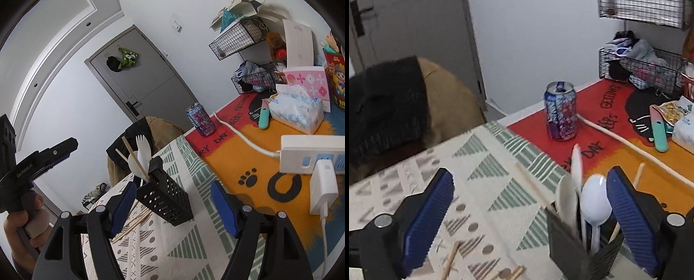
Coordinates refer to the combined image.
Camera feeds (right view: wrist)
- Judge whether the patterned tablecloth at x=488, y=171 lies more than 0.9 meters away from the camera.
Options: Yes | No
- No
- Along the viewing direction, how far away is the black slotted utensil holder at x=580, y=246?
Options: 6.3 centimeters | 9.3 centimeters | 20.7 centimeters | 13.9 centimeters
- 20.7 centimeters
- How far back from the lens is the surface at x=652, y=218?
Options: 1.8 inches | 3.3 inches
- 3.3 inches
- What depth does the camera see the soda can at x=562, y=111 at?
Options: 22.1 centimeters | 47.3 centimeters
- 47.3 centimeters
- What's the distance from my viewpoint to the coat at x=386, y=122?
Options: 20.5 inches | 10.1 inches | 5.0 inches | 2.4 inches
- 20.5 inches
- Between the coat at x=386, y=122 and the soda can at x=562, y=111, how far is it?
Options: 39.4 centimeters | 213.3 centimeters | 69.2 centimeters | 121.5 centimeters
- 39.4 centimeters
